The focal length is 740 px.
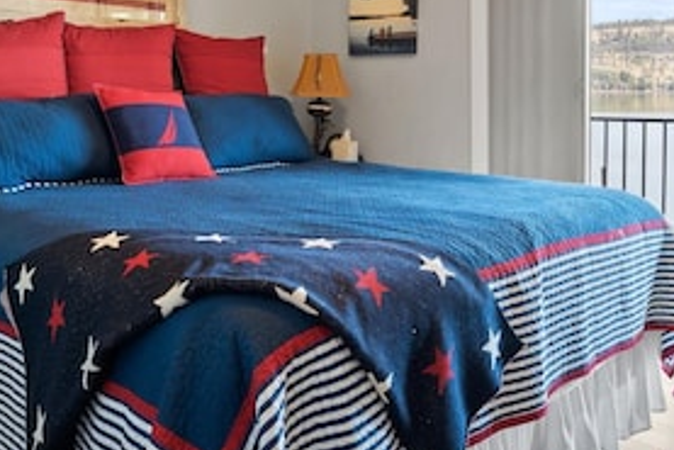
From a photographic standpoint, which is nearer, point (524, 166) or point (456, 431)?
point (456, 431)

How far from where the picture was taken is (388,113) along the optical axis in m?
4.18

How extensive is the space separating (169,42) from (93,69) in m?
0.43

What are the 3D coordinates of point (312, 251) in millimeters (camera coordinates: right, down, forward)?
(-54, 47, 1527)

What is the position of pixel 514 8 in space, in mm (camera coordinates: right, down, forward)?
(857, -1064, 3615)

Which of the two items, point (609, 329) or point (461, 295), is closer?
point (461, 295)

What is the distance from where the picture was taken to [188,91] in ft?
11.2

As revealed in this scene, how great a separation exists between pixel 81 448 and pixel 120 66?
207 centimetres

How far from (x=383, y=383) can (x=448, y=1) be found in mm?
2897

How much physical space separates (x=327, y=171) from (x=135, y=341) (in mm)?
1797

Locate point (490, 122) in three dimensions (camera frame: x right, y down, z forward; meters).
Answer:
(0.76, -0.53, 3.81)

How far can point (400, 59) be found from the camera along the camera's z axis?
407cm

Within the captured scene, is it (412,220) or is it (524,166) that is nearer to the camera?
(412,220)

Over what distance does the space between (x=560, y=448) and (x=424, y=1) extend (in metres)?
2.55

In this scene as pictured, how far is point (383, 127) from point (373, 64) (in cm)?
36

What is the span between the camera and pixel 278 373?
1.19m

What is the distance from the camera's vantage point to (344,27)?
14.1 ft

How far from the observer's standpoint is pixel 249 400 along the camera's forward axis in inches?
45.3

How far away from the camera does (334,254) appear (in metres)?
1.52

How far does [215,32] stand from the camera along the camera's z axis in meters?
3.90

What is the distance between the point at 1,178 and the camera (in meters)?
2.29

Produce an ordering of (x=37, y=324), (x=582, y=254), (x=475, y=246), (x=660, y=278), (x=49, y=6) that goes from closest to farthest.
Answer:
(x=37, y=324)
(x=475, y=246)
(x=582, y=254)
(x=660, y=278)
(x=49, y=6)

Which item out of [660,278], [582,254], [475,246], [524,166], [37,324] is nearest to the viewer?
[37,324]
